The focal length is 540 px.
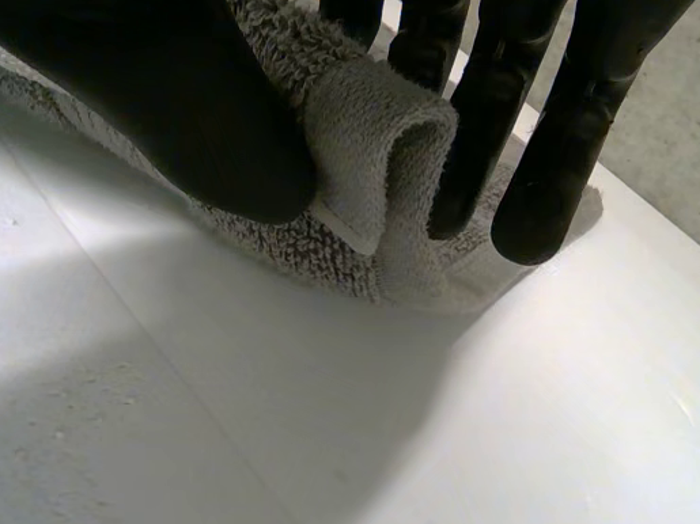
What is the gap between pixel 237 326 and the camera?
13.2 cm

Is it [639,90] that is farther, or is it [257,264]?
[639,90]

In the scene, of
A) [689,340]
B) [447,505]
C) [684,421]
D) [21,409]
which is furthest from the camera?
[689,340]

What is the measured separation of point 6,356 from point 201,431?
0.040 metres

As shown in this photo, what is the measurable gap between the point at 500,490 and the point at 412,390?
3.3 centimetres

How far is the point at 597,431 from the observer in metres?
0.176

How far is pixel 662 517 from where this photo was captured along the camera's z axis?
0.164 metres

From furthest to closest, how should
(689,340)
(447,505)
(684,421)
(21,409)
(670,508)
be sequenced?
1. (689,340)
2. (684,421)
3. (670,508)
4. (447,505)
5. (21,409)

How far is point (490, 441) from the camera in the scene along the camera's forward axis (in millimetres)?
147

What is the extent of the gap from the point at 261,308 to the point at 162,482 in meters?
0.051

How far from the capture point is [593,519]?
14.7 centimetres

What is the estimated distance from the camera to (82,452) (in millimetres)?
96

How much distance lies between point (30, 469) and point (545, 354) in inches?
6.40

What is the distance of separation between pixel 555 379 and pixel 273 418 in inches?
4.34

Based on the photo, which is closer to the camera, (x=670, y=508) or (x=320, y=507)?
(x=320, y=507)

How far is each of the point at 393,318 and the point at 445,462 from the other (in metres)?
0.046

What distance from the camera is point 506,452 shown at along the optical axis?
0.483ft

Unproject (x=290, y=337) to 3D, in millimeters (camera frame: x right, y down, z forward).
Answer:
(-15, 19, 138)

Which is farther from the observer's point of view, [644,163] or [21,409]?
[644,163]

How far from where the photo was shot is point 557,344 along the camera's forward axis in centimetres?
20.4

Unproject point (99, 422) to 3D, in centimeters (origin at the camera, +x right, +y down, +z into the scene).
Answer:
(-4.7, 3.0, 10.1)

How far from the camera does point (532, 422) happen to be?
0.531 ft

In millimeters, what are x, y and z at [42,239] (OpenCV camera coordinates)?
(-71, -5, 125)
